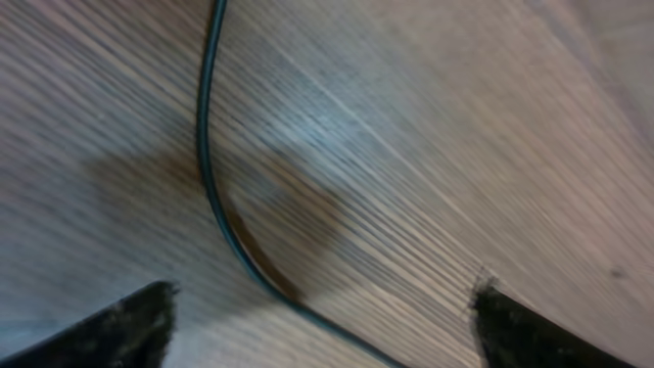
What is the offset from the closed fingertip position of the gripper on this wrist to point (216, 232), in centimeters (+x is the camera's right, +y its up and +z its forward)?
(-4.7, 1.3, 4.6)

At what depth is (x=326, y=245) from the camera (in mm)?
159

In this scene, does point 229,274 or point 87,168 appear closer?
point 87,168

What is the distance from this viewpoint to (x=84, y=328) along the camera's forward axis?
66mm

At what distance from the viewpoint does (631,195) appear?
0.732 ft

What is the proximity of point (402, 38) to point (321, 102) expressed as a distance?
4.8 centimetres

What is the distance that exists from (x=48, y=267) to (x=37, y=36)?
0.271ft

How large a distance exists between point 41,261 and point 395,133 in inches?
6.05

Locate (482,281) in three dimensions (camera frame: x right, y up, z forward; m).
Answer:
(0.092, -0.057, 0.196)

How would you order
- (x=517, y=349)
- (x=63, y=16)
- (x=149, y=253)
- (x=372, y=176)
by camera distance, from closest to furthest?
(x=517, y=349) < (x=63, y=16) < (x=149, y=253) < (x=372, y=176)

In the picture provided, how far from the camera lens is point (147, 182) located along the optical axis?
0.129m

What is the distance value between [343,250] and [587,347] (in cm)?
10.9

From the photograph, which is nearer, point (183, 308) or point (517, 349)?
point (517, 349)

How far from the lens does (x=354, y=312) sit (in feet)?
0.564

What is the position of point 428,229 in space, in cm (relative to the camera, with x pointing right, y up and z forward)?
(5.4, -2.4, 17.6)

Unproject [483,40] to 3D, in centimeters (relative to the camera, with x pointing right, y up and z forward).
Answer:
(7.7, 7.2, 16.3)

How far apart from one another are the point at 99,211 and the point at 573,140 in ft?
0.811

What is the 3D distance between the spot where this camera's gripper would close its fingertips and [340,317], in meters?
0.083

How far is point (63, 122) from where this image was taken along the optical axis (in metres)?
0.116

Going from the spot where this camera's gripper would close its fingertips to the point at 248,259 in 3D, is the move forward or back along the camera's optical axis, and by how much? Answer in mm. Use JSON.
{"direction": "forward", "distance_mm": 52}

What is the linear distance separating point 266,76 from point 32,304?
0.412ft

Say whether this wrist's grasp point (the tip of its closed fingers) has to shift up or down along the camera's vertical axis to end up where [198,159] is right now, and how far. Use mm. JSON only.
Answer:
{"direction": "up", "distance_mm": 44}

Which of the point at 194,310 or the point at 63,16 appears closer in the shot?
the point at 63,16

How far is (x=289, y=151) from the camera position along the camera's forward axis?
0.473 ft

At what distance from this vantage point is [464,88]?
165 mm

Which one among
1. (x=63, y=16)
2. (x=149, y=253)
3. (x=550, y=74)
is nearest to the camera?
(x=63, y=16)

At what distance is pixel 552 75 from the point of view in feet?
0.592
